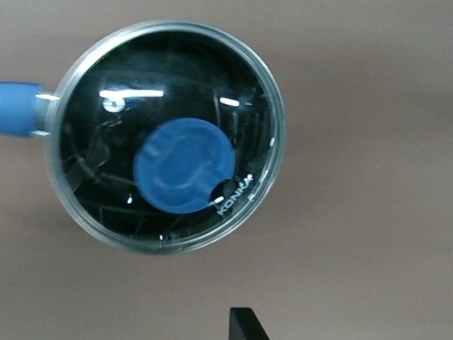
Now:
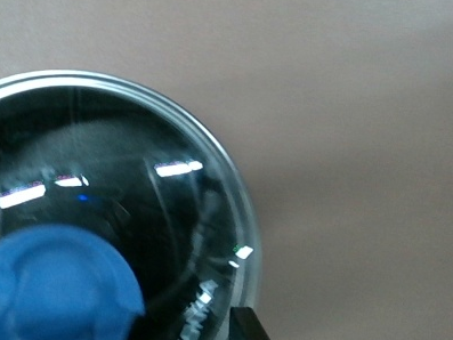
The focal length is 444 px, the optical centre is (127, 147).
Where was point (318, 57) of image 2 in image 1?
[338, 58]
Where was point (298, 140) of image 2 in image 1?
[304, 109]
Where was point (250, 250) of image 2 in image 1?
[272, 167]
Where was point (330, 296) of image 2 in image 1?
[284, 214]
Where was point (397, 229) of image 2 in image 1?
[339, 185]
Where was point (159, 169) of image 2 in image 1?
[235, 103]
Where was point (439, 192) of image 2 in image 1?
[373, 170]
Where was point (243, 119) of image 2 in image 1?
[276, 84]
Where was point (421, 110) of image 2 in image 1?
[385, 114]
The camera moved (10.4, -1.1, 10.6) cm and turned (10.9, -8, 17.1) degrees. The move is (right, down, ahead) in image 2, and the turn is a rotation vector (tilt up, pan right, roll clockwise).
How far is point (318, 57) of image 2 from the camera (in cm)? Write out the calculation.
Match in image 1: (338, 58)
Lens distortion: small
Corrected for the turn = (338, 58) rotated by (-10.9, 8, -17.1) degrees = (385, 70)
Disparity in x = 385 - 318 = 67 px
Pixels from centre = 385 - 127 = 258 px
Depth = (focal length · move right - pixels from centre · move ahead) / disparity = (444 · 10.4 - 258 · 10.6) / 67 = (4617.6 - 2734.8) / 67 = 1882.8 / 67 = 28.1 cm
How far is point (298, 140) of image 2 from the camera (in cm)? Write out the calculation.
Match in image 1: (304, 109)
Lens distortion: small
Corrected for the turn = (304, 109) rotated by (-10.9, 8, -17.1) degrees = (370, 130)
Disparity in x = 370 - 298 = 72 px
Pixels from centre = 370 - 127 = 243 px
Depth = (focal length · move right - pixels from centre · move ahead) / disparity = (444 · 10.4 - 243 · 10.6) / 72 = (4617.6 - 2575.8) / 72 = 2041.8 / 72 = 28.4 cm
